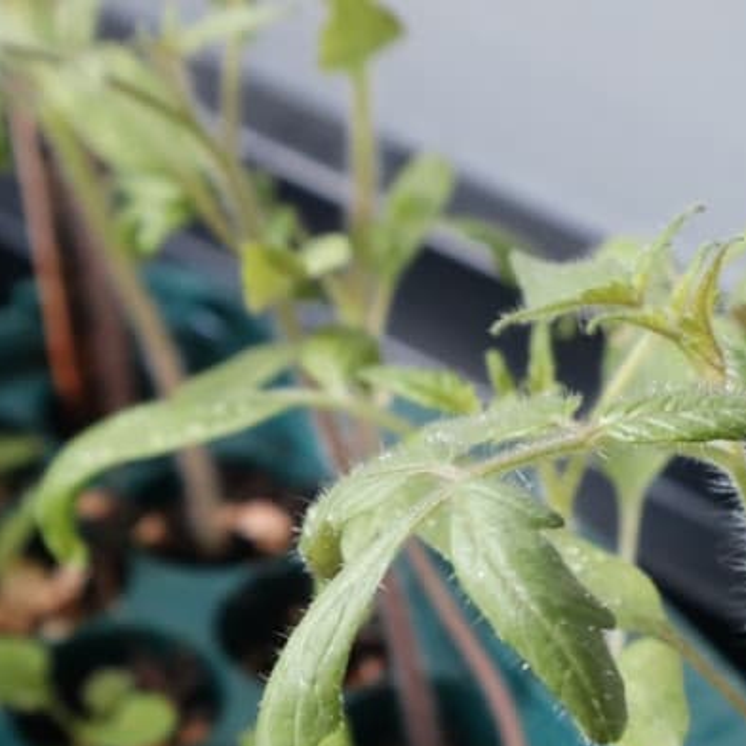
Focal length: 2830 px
[INFO] width across the hairy stem at column 145, row 333: 0.005 m.
[INFO] spatial distance the hairy stem at column 145, row 333 to the serrated leaf at column 314, row 695: 0.176 m.
